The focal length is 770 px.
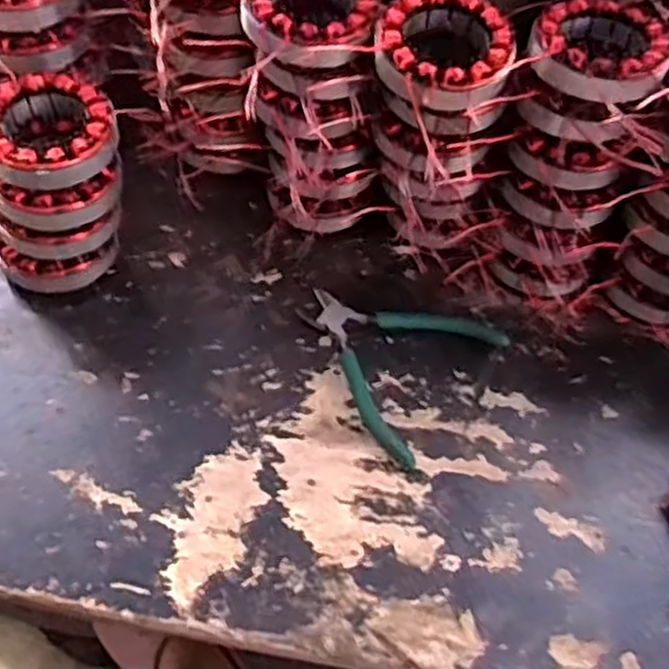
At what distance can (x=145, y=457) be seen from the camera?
0.508 meters

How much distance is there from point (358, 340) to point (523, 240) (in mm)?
140

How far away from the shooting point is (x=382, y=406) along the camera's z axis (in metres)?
0.541

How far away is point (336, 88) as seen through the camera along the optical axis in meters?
0.503

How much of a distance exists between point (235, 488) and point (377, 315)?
0.555 ft

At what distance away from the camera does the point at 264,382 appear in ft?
1.800

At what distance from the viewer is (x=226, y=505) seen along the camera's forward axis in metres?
0.492

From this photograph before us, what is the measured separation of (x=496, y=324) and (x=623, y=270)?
101 millimetres

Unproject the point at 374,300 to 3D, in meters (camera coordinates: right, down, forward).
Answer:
(0.031, -0.026, 0.592)

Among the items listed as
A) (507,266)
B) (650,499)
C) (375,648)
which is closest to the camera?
(375,648)

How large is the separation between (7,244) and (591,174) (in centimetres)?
41.6

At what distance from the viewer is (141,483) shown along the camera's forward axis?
497mm

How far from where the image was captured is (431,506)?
500mm

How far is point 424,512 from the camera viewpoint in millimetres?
498

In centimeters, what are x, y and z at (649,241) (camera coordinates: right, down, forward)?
(21.9, -6.5, 53.6)

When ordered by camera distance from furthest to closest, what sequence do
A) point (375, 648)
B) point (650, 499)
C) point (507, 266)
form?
point (507, 266)
point (650, 499)
point (375, 648)

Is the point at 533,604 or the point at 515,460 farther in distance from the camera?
the point at 515,460

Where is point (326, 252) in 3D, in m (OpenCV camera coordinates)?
(-0.006, -0.066, 0.617)

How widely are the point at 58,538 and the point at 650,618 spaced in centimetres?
36.4

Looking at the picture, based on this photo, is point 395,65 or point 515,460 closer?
point 395,65

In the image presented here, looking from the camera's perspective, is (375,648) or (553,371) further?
(553,371)

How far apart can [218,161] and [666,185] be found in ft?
1.119

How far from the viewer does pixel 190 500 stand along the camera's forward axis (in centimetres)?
49.4
